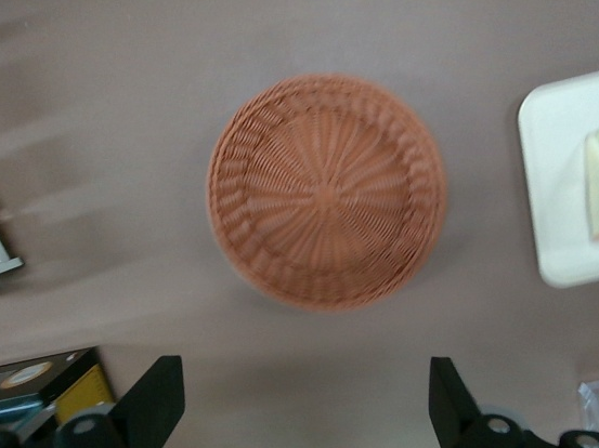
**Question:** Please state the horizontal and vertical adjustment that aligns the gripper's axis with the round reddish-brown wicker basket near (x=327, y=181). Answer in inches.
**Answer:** 0.1 in left, 2.0 in up

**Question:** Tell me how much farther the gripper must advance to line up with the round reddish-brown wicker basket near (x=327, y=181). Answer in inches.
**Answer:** about 15.6 in

